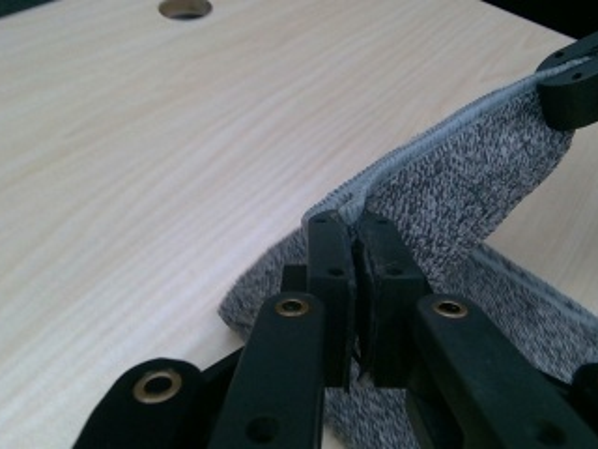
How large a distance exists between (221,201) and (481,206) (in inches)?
5.99

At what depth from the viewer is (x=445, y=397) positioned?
60 mm

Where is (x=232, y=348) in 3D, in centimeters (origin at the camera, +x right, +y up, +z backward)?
(-3.2, -5.9, -19.4)

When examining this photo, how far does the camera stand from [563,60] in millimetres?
145

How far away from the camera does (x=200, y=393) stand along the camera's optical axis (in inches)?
2.43

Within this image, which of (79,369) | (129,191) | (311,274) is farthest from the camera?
(129,191)

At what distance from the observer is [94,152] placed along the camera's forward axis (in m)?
0.27

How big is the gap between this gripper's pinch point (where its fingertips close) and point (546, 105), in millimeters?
98

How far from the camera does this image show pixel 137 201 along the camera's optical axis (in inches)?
9.62

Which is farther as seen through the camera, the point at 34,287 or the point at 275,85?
the point at 275,85

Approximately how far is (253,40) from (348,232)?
312 millimetres

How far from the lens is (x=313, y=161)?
0.898 ft

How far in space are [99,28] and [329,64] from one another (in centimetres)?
20.1

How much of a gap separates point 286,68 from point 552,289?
253mm

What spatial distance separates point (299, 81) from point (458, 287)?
0.20 metres

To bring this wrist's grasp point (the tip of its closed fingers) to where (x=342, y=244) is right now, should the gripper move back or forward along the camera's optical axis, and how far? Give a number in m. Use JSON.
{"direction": "back", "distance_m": 0.022}

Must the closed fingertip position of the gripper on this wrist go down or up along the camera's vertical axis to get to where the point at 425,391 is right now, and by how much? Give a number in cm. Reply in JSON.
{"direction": "down", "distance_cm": 2.3}

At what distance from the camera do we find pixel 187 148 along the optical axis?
0.897ft

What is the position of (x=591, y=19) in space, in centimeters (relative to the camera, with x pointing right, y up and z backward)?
(34.3, 24.0, -46.1)

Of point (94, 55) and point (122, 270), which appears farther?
point (94, 55)

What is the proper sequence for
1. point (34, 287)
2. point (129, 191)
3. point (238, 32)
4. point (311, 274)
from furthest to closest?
point (238, 32)
point (129, 191)
point (34, 287)
point (311, 274)

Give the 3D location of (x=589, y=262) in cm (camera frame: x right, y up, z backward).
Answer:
(17.6, -2.3, -23.8)

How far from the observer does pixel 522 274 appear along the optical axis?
0.22 meters

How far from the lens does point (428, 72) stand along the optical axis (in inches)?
13.68

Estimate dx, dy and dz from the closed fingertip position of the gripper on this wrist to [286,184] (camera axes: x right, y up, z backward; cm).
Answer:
(-2.1, 3.3, -14.7)
